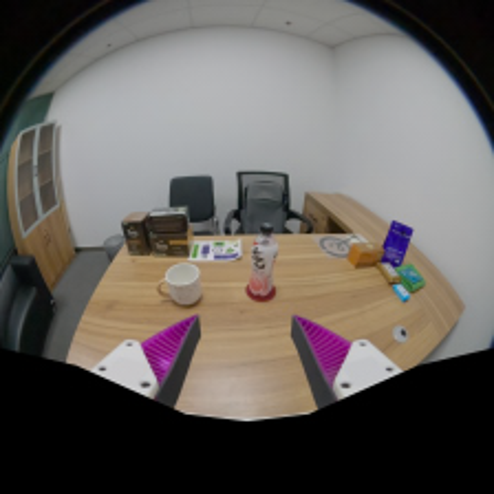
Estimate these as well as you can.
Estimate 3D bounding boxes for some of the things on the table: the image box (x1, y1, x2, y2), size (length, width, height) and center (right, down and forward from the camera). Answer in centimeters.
- white mug: [157, 262, 201, 307]; [12.5, 9.4, 9.1]; [-18.1, 11.2, 49.0] cm

